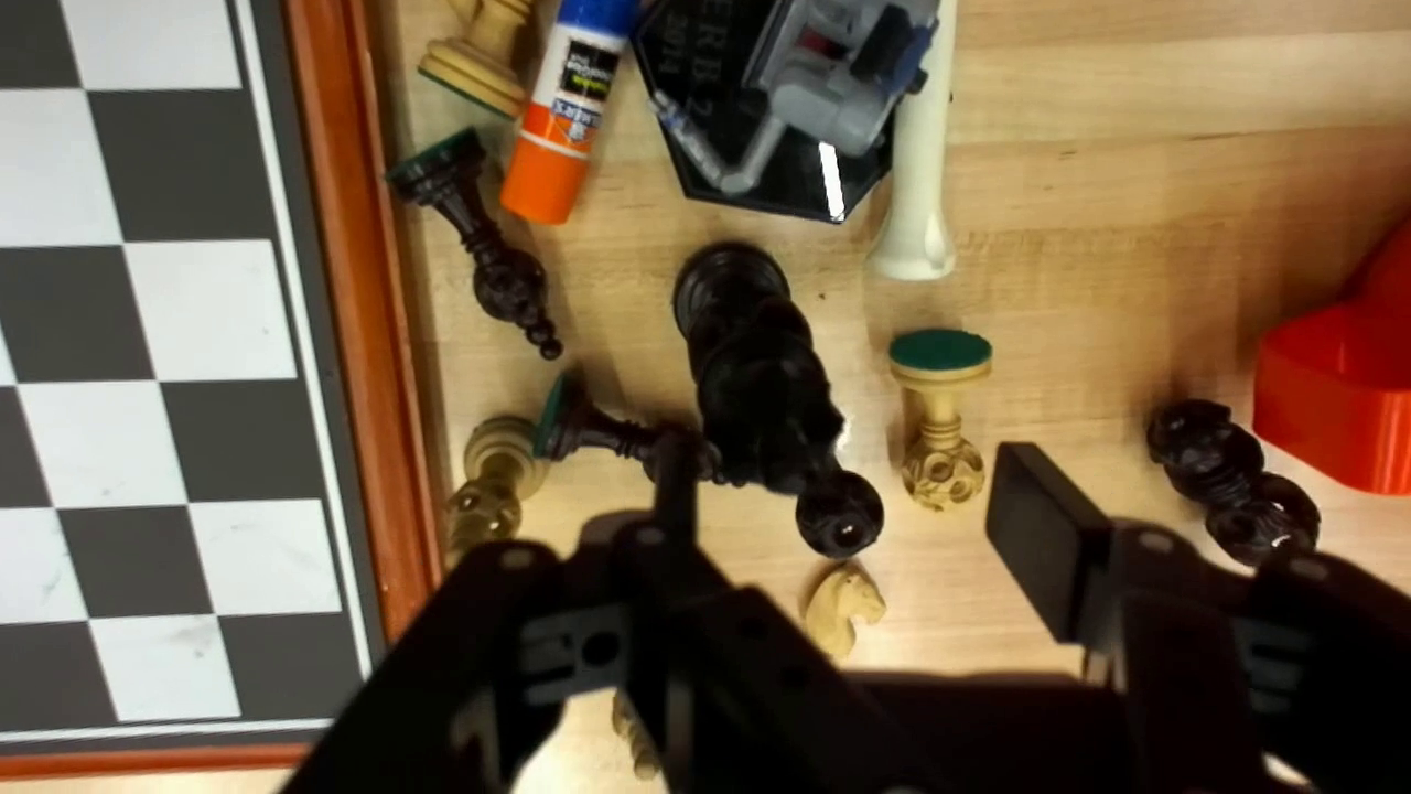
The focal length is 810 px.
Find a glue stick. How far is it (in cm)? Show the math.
Position in the image: (568, 122)
Endpoints: (532, 95), (603, 117)
Size in the image = √((603 − 532)² + (117 − 95)²) = 74 px
Physical size ≈ 1.9 cm
Depth = focal length × physical size ÷ size in the image = 810 × 1.9 ÷ 74 = 20.8 cm
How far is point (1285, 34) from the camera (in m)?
0.235
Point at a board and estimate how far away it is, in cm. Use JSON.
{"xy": [364, 332], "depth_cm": 23.2}
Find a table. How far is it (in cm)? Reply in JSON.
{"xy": [1102, 277], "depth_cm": 25.6}
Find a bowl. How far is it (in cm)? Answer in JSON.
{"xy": [1334, 409], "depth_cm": 21.4}
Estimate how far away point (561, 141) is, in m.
0.216
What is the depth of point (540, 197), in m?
0.221
